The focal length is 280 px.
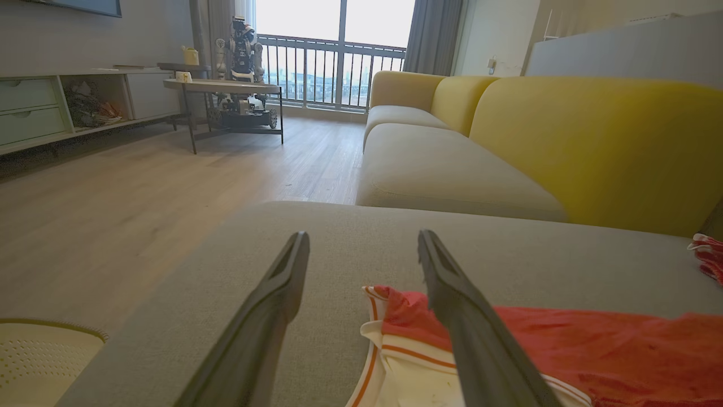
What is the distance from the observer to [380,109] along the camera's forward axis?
7.931 ft

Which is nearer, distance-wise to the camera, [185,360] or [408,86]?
[185,360]

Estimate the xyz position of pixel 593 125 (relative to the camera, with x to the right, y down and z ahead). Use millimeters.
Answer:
(629, -190, 726)

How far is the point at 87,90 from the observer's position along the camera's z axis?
192.5 centimetres

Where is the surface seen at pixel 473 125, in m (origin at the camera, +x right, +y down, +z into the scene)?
(0.663, -0.411, 1.625)

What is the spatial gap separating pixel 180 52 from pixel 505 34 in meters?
3.120

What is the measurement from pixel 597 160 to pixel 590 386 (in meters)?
0.690

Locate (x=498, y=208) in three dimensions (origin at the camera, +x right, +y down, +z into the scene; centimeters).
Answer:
(36.2, 3.4, 72.2)

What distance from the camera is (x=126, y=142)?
2.093 m

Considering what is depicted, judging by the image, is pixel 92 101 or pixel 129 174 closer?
pixel 129 174

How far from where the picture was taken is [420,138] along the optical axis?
49.44 inches

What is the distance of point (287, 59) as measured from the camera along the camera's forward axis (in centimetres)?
374.9

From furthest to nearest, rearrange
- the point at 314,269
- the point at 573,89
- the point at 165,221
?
the point at 165,221, the point at 573,89, the point at 314,269

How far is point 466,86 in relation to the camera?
182.4 cm

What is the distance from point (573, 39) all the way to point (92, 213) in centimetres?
237.1

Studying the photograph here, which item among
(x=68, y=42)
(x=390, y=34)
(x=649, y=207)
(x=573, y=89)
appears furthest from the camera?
(x=390, y=34)

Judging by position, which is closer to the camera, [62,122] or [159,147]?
[62,122]

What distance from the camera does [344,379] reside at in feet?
0.737

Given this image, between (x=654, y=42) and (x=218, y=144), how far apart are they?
251.8cm

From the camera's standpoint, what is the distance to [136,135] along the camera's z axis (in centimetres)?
225.6

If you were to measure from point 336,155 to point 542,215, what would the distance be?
1.640m

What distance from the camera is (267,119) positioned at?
2738mm

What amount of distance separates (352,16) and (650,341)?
413.0cm
